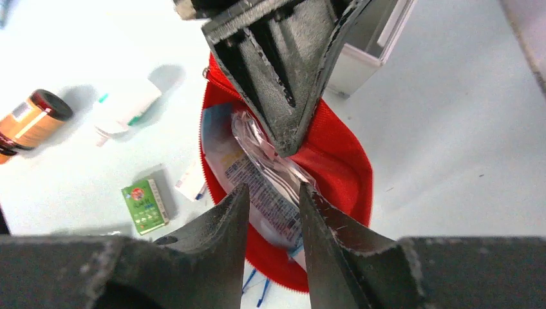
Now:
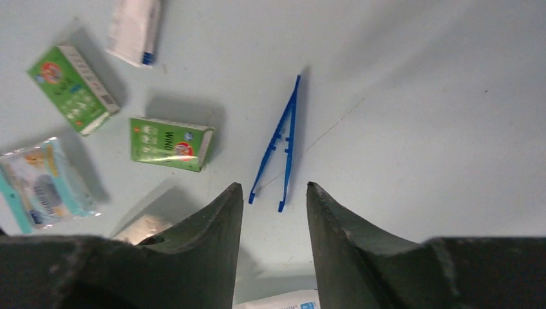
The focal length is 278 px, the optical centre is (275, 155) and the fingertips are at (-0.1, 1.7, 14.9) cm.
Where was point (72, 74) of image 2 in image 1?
[150, 197]
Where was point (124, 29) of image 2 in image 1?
[189, 178]
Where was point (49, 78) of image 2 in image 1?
[135, 197]
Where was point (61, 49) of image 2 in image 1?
[149, 181]
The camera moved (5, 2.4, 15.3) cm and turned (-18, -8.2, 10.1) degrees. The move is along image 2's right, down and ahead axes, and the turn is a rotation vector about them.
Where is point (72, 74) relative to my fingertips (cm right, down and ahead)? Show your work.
Same point in image 1: (150, 197)
Lens distortion: small
Without the rotation = (150, 197) rotated by (18, 8.2, -10.1) degrees = (197, 126)
Disparity in x = 197 − 72 = 125 px
Pixels from centre = 197 − 275 = -78 px
Depth = (focal length × move right − pixels from centre × move ahead) / disparity = (278 × 5 − (-78) × 15.3) / 125 = (1390 − (-1193.4)) / 125 = 2583.4 / 125 = 20.7 cm
Right of the camera ≈ -15.3 cm
Down from the camera ≈ -6.1 cm
From the fingertips = (right, down, depth) − fingertips = (-15.3, -6.1, 20.7) − (-0.1, 1.7, 14.9) = (-15.2, -7.8, 5.8) cm
Between the fingers? no
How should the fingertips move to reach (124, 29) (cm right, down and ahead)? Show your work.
Same point in image 1: (189, 178)
Lens distortion: small
Without the rotation = (189, 178) rotated by (18, 8.2, -10.1) degrees = (228, 102)
Disparity in x = 228 − 124 = 104 px
Pixels from centre = 228 − 275 = -47 px
Depth = (focal length × move right − pixels from centre × move ahead) / disparity = (278 × 5 − (-47) × 15.3) / 104 = (1390 − (-719.1)) / 104 = 2109.1 / 104 = 20.3 cm
Right of the camera = (x − centre x) × depth / focal length = (124 − 275) × 20.3 / 278 = -11.0 cm
Down from the camera = (y − centre y) × depth / focal length = (29 − 155) × 20.3 / 278 = -9.2 cm
From the fingertips = (right, down, depth) − fingertips = (-11.0, -9.2, 20.3) − (-0.1, 1.7, 14.9) = (-10.9, -10.9, 5.4) cm
Between the fingers? no
